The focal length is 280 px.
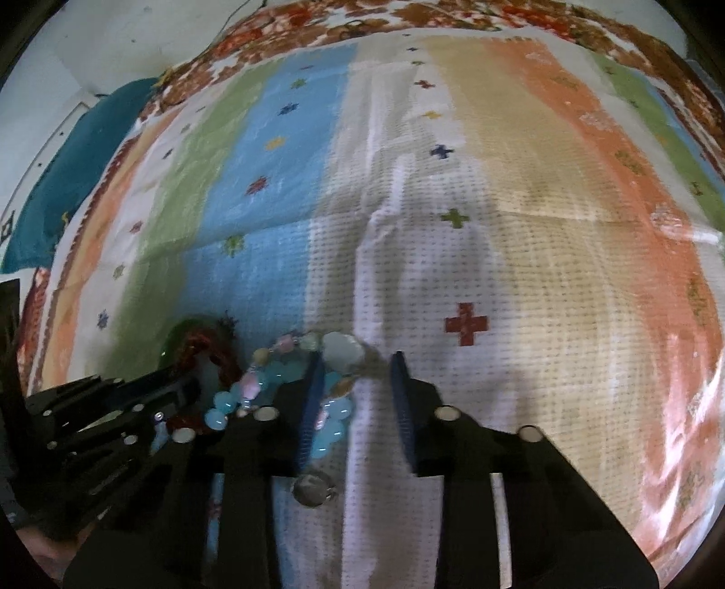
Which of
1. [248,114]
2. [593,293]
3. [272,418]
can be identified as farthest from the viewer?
[248,114]

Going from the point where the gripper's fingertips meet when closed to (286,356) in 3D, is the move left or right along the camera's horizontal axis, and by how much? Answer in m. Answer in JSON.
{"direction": "left", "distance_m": 0.037}

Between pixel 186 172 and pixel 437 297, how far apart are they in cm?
29.5

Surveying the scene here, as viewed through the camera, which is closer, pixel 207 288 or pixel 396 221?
pixel 396 221

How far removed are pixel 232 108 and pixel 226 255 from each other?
0.849 feet

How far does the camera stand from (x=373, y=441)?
4.42 inches

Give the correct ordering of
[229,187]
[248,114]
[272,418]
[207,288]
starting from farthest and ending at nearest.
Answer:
1. [248,114]
2. [229,187]
3. [207,288]
4. [272,418]

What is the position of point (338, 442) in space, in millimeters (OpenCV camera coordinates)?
(-11, 67, 116)

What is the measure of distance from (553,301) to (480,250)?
4.6 centimetres

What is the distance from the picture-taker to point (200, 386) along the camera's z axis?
0.479 ft

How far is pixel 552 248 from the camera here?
122mm

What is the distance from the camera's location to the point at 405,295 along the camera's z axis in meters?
0.133

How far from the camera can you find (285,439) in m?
0.068

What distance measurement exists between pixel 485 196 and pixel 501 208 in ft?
0.039

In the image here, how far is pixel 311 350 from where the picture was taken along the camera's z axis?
0.130 metres

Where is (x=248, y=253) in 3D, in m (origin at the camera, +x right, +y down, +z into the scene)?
(-0.075, -0.029, 0.171)

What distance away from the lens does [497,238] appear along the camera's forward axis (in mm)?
131

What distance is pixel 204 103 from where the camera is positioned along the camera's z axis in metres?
0.330

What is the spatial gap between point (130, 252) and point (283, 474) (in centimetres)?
29.7

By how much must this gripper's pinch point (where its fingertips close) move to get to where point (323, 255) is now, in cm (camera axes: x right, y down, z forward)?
(-2.2, -5.9, 2.4)

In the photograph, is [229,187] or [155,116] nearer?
[229,187]

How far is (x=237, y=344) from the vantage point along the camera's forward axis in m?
0.151

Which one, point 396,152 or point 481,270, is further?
point 396,152

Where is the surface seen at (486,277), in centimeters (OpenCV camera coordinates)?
(6.0, -0.9, 12.5)

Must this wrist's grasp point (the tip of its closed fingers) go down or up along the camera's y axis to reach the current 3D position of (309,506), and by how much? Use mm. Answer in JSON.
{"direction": "down", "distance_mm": 66}

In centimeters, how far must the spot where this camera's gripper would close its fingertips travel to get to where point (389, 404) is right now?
2.0

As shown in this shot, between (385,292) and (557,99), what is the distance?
0.914 ft
